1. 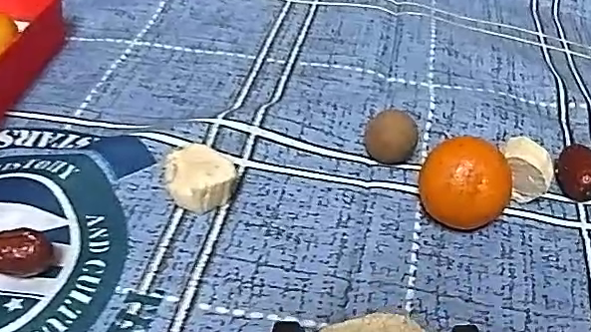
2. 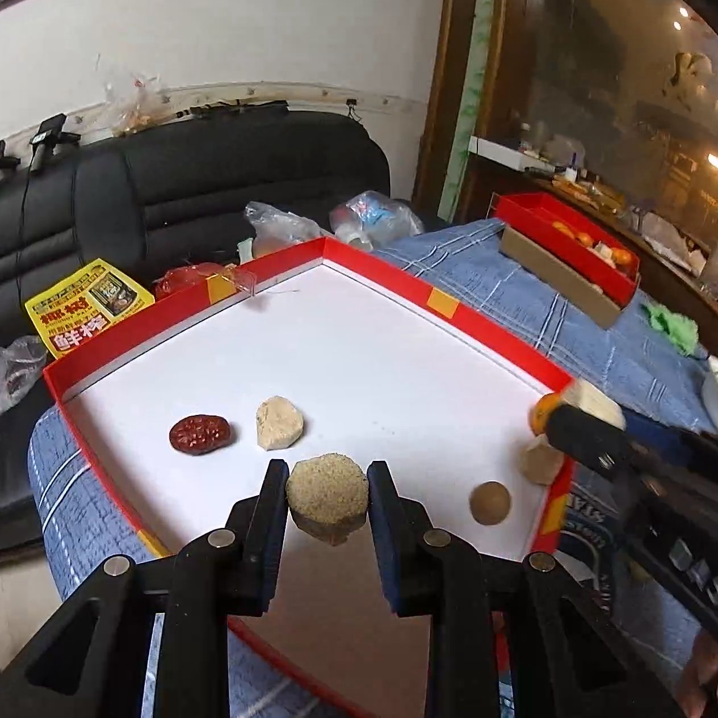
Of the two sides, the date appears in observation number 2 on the left.
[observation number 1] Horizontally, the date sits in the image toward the right.
